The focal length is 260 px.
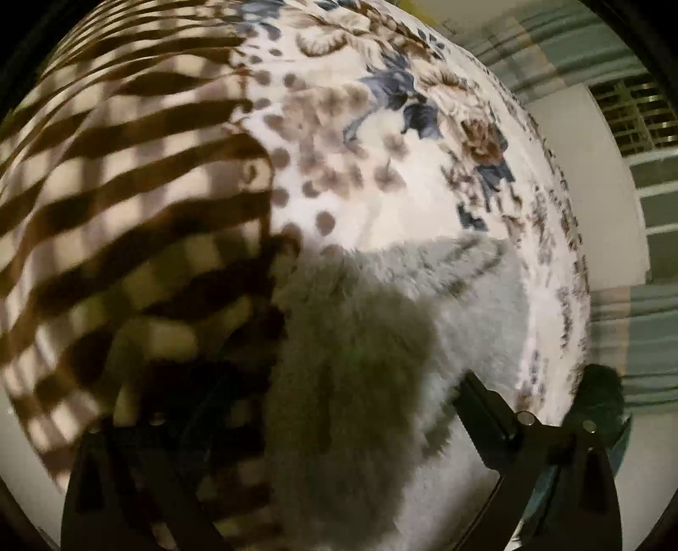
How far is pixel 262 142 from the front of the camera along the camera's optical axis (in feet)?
0.349

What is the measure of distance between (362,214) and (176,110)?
4.47 inches

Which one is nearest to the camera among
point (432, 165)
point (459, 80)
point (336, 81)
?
point (336, 81)

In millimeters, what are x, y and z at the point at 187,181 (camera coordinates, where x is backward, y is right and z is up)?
(-86, -64, 42)

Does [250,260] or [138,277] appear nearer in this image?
[138,277]

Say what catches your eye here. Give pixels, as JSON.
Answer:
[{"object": "pale floor", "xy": [648, 459]}, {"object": "towel", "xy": [360, 348]}, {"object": "metal grille", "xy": [632, 119]}]

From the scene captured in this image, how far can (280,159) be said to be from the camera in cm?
11.2

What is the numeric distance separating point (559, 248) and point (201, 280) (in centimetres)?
70.4

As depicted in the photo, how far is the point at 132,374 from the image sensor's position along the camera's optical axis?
66mm

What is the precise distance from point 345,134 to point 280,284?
0.323 ft

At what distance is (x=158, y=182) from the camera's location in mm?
79

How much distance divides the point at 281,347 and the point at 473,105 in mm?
386

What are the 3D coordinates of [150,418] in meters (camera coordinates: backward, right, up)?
(-0.066, -0.071, -0.049)

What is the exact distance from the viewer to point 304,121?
12.0cm

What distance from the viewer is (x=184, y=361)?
79 mm

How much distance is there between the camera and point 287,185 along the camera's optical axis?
0.372ft

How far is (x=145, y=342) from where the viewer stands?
71 millimetres

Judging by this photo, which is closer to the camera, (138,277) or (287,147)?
(138,277)
